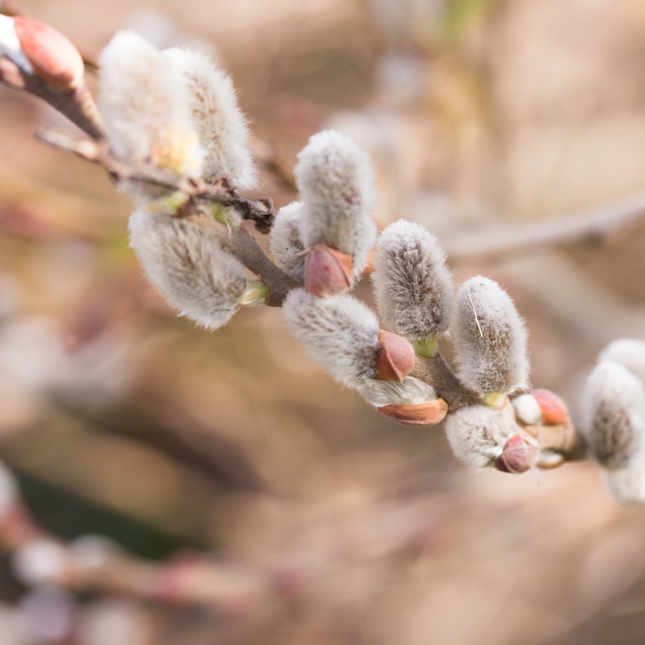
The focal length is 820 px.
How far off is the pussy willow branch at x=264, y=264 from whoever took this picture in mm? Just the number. 109
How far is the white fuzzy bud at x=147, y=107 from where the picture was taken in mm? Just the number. 92
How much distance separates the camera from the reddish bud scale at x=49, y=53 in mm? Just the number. 94
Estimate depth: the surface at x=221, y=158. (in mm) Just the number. 103
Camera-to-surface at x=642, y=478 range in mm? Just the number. 132
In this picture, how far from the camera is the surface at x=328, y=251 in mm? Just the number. 100
